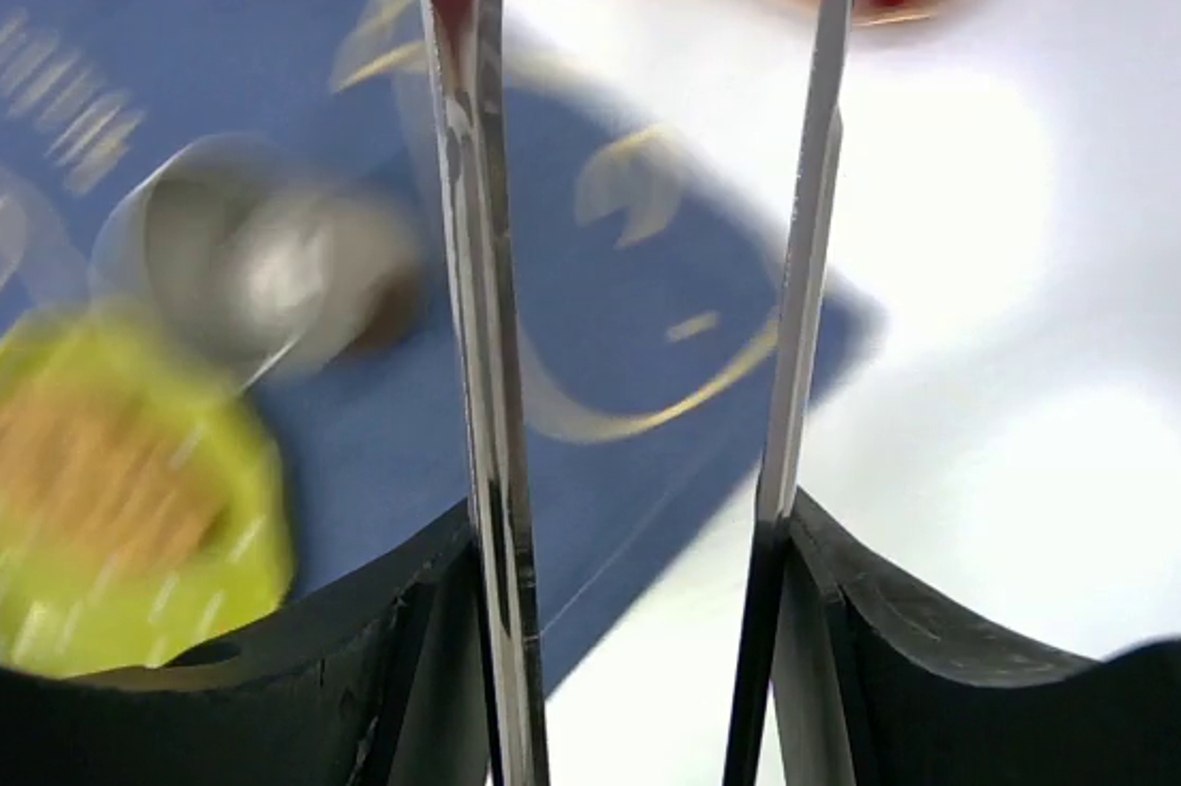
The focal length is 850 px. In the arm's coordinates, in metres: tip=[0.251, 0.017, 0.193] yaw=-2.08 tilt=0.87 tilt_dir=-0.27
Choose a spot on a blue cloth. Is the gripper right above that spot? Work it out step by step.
Blue cloth: at (206, 13)
Where the gripper would land: (778, 425)
Error right in the picture ~ -0.239 m
Error up in the picture ~ 0.172 m
Picture right, in the arm's axes = (cos(yaw), sin(yaw)) = (cos(-2.08), sin(-2.08)) = (-0.487, -0.873)
Picture up, in the arm's axes = (-sin(yaw), cos(yaw)) = (0.873, -0.487)
Move = error right * picture right + error up * picture up = -0.239 * (-0.487, -0.873) + 0.172 * (0.873, -0.487) = (0.267, 0.125) m
Goal = tip + move = (0.251, 0.017) + (0.267, 0.125) = (0.518, 0.142) m
Length of the move = sqrt(0.267**2 + 0.125**2) = 0.295 m
Lined up (within 0.02 m)? 0.295 >= 0.02, so no
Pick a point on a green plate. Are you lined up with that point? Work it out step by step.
Green plate: at (58, 618)
Where the gripper would land: (778, 425)
Error right in the picture ~ -0.339 m
Error up in the picture ~ -0.096 m
Picture right, in the arm's axes = (cos(yaw), sin(yaw)) = (cos(-2.08), sin(-2.08)) = (-0.487, -0.873)
Picture up, in the arm's axes = (-sin(yaw), cos(yaw)) = (0.873, -0.487)
Move = error right * picture right + error up * picture up = -0.339 * (-0.487, -0.873) + (-0.096) * (0.873, -0.487) = (0.081, 0.343) m
Goal = tip + move = (0.251, 0.017) + (0.081, 0.343) = (0.332, 0.360) m
Length of the move = sqrt(0.081**2 + 0.343**2) = 0.352 m
Lined up (within 0.02 m)? 0.352 >= 0.02, so no
